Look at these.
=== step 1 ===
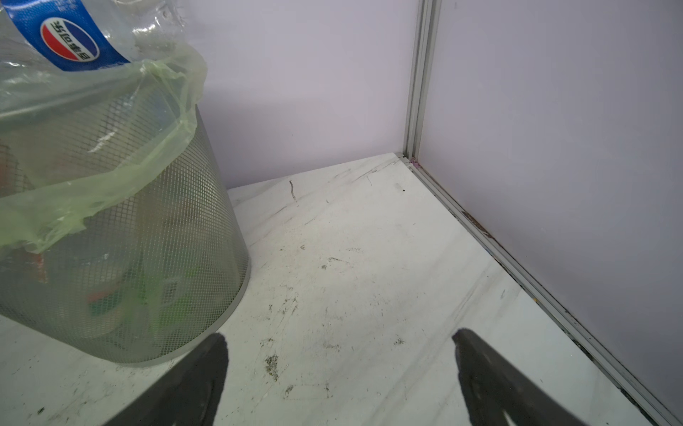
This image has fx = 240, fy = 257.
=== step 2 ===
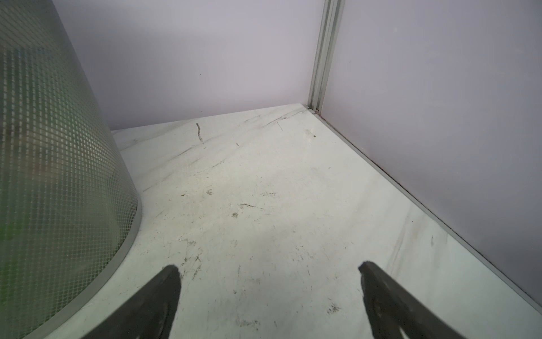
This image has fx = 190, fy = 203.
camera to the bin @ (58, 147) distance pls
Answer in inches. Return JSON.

{"value_in": 6}

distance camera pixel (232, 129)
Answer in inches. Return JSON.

{"value_in": 16}

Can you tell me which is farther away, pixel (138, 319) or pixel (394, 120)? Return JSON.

{"value": "pixel (394, 120)"}

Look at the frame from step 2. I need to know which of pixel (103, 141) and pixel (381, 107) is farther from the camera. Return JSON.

{"value": "pixel (381, 107)"}

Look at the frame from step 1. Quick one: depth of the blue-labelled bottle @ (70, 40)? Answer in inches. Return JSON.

{"value_in": 6}

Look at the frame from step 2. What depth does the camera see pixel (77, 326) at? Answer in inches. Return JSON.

{"value_in": 7}

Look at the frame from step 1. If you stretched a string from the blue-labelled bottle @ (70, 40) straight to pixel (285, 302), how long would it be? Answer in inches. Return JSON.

{"value_in": 12}

